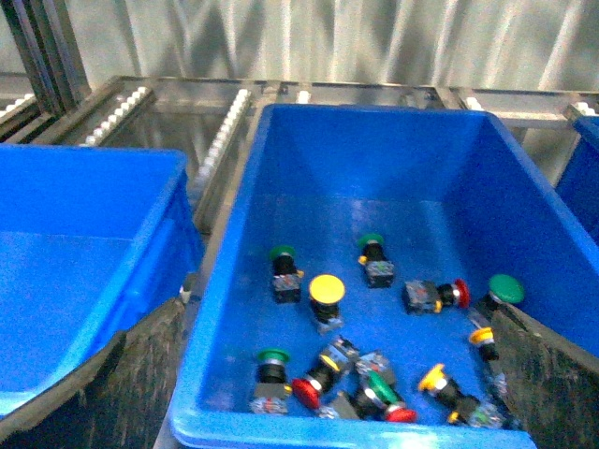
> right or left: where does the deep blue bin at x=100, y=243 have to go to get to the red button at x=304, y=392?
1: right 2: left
1
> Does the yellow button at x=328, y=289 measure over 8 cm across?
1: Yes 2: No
2
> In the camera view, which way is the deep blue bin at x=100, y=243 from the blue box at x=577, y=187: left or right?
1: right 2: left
2
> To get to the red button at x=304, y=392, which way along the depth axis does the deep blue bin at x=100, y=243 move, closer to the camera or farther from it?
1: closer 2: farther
1
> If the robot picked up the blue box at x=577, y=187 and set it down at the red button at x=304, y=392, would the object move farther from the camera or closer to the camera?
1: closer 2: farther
1
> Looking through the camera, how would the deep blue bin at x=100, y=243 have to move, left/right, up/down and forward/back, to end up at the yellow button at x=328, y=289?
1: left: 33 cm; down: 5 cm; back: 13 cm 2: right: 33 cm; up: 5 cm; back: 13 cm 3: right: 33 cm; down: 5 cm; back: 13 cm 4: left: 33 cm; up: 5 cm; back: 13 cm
3
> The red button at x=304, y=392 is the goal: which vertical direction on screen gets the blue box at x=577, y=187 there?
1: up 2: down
2
